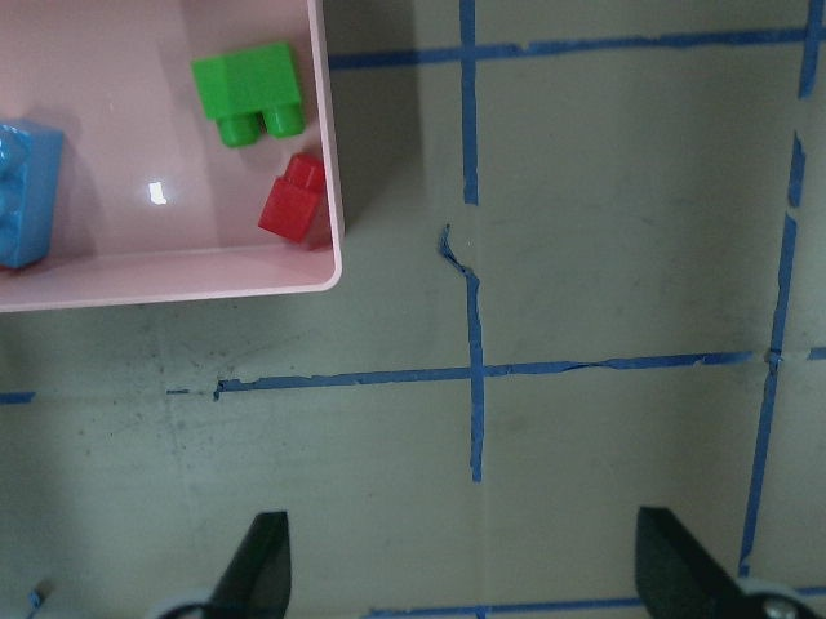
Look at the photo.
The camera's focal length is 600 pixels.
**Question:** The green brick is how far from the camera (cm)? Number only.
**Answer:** 38.2

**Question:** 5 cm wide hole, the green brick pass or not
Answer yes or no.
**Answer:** No

